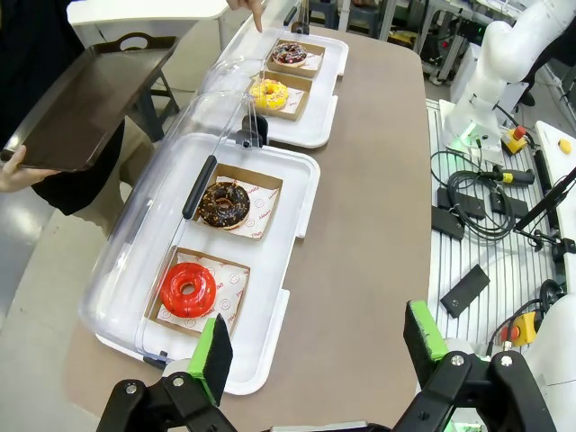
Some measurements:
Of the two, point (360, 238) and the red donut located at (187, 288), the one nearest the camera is the red donut located at (187, 288).
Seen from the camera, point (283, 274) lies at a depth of 53.1 centimetres.
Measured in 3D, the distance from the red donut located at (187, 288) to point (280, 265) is 16.0 centimetres.
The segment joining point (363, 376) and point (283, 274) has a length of 21.6 centimetres.
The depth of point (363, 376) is 48.0 centimetres.
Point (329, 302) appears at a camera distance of 53.5 centimetres.
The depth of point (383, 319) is 52.6 centimetres.
